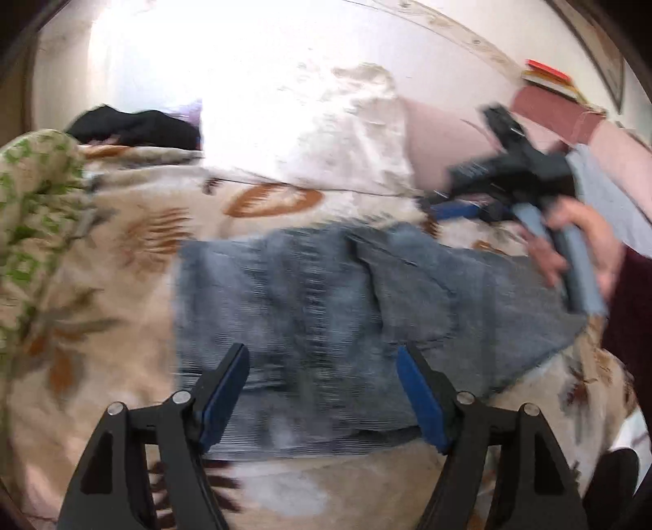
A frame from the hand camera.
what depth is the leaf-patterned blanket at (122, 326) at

About 15.5 cm

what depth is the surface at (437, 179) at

About 50.8 cm

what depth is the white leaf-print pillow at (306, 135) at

About 33.3 cm

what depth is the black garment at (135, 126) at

About 30.0 cm

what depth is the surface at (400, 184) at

About 40.8 cm

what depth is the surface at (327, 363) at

About 15.0 cm

